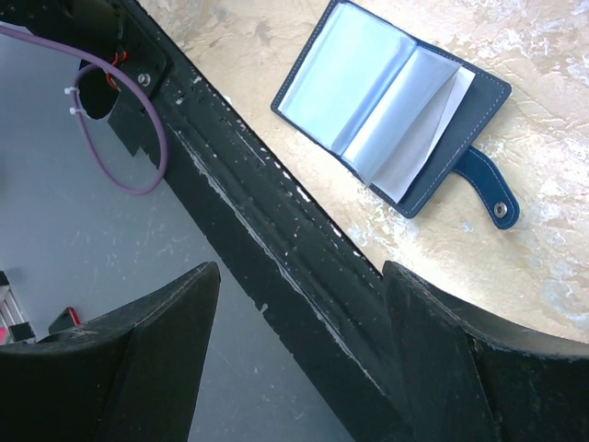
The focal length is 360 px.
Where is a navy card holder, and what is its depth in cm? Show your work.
Pixel: (396, 106)
Endpoints: (377, 194), (450, 53)
Span in the image = √((450 - 377)² + (194 - 53)²) = 159 px
Actual span ≈ 10.3 cm
Depth = focal length × actual span / span in the image = 360 × 10.3 / 159 = 23.3 cm
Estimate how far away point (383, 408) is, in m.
0.284
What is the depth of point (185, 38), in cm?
36.8
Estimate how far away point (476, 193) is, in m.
0.245
